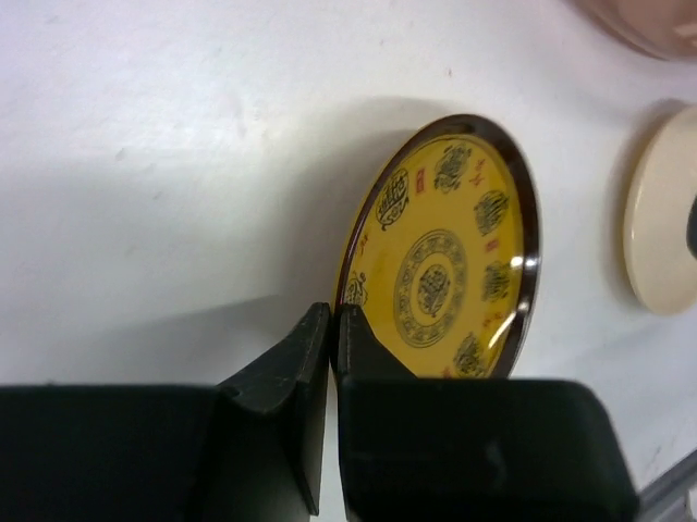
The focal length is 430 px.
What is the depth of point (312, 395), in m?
0.102
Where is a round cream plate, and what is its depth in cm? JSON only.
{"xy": [661, 214], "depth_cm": 31.1}
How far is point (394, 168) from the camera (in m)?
0.157
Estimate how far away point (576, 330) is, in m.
0.279
